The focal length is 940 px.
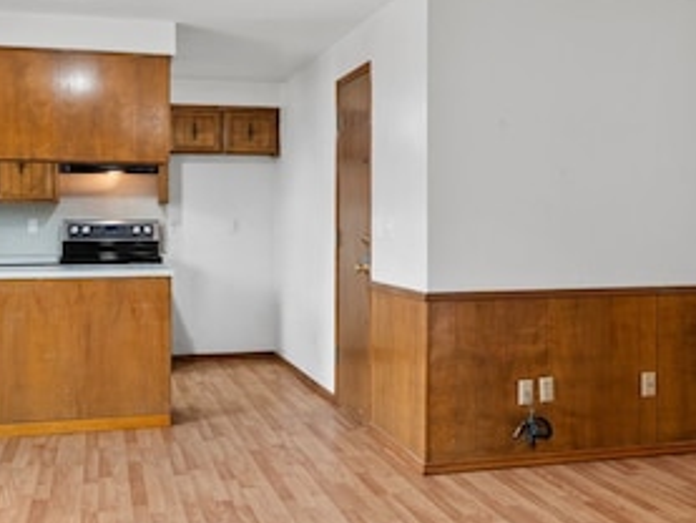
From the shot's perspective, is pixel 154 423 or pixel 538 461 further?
pixel 154 423

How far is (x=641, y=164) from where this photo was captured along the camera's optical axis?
4.84 m

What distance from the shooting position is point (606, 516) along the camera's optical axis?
3.87 m

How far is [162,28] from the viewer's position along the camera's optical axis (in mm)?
5770

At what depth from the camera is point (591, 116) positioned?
188 inches

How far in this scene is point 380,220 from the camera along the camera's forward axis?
17.5 feet

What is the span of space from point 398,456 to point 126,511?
4.71 ft

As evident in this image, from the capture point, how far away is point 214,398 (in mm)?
6602

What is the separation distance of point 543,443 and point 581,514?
0.81 metres

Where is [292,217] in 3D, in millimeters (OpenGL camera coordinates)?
(-441, 364, -7748)

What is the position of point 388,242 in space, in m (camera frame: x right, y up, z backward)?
(0.23, 0.11, -5.18)

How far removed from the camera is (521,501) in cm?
413

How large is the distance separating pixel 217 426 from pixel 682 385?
2704 millimetres

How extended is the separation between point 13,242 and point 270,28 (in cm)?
247

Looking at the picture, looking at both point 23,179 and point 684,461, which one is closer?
point 684,461

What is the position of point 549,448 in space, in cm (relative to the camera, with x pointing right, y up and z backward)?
(102, -94, -472)

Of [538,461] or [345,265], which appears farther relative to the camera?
[345,265]

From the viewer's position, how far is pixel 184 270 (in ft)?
26.9

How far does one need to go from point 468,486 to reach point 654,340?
1.31m

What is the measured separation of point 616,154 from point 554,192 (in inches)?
16.3

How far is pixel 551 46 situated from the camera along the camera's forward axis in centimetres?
471
